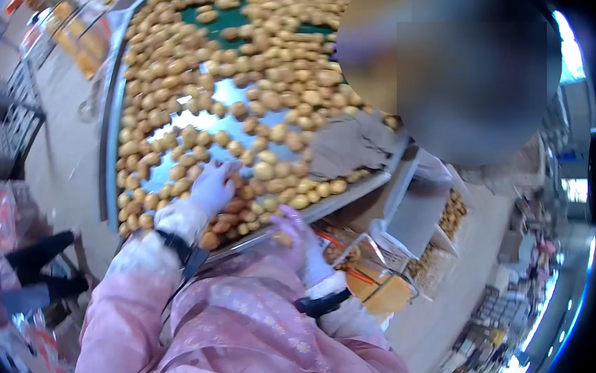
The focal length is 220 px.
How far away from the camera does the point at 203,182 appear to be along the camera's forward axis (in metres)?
0.43

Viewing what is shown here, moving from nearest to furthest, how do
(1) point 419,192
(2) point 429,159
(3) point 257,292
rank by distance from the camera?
(3) point 257,292
(2) point 429,159
(1) point 419,192

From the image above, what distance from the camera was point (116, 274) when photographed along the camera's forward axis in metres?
0.21

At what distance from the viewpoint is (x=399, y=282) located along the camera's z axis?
0.76 meters

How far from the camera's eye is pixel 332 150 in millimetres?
498

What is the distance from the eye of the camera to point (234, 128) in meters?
0.54

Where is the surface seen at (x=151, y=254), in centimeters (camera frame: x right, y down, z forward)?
(-21.8, 10.5, 25.9)

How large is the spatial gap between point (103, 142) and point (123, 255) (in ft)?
1.25

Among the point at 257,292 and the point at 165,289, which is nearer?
the point at 165,289

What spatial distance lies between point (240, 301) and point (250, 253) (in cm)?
31.8

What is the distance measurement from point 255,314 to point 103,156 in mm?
550

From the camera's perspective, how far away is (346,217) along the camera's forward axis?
102.0 cm

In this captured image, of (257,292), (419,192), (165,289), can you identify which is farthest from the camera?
(419,192)

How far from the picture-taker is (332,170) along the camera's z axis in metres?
0.53

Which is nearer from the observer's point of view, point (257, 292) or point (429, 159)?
point (257, 292)

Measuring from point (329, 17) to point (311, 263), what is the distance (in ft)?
2.38

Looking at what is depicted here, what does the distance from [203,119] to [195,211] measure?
28.0 cm

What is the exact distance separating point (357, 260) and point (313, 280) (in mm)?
684

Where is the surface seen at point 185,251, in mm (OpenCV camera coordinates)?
(-191, 115, 324)

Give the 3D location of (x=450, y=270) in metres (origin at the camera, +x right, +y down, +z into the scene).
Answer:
(1.154, 0.622, 1.221)

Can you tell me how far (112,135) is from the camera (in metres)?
0.41

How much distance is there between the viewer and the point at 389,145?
0.56 metres
